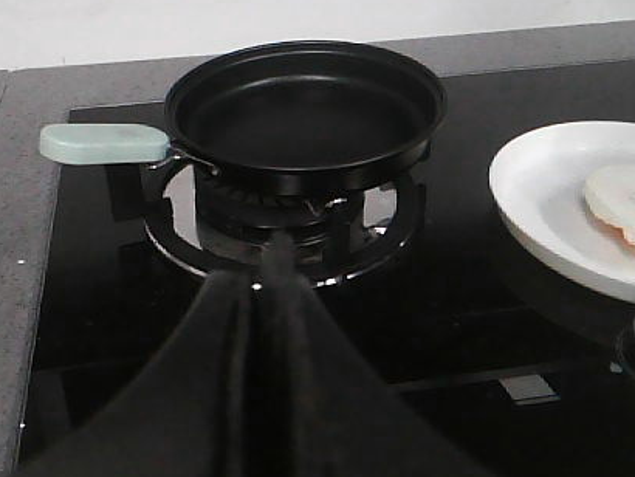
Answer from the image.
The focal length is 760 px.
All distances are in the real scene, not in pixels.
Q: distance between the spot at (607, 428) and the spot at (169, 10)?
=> It's about 50.5 centimetres.
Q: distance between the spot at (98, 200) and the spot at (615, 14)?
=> It's about 56.8 centimetres.
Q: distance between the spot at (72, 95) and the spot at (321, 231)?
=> It's about 31.4 centimetres.
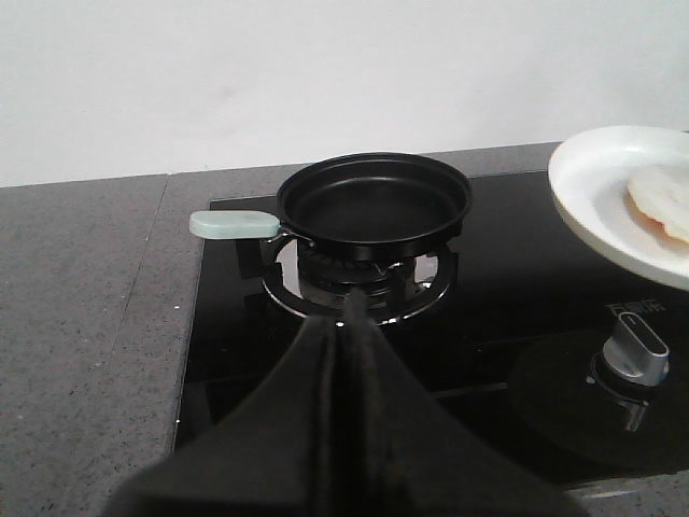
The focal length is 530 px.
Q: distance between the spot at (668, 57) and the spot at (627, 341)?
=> It's about 54.6 centimetres.
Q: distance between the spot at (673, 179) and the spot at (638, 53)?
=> It's about 40.7 centimetres.
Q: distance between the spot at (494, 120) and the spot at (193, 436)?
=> It's about 58.1 centimetres.
